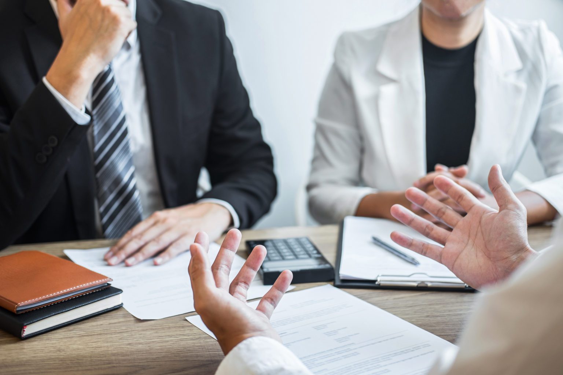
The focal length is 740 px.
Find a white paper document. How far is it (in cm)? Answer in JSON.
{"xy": [157, 282], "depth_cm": 107.1}
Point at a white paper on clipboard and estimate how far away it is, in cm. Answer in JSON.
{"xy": [383, 260], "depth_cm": 114.2}
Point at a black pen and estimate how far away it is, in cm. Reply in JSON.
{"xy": [394, 251], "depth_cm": 116.9}
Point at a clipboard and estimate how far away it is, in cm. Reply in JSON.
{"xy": [389, 278], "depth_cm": 107.2}
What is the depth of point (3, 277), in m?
0.981
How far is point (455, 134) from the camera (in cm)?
156.5
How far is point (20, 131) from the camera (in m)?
1.183
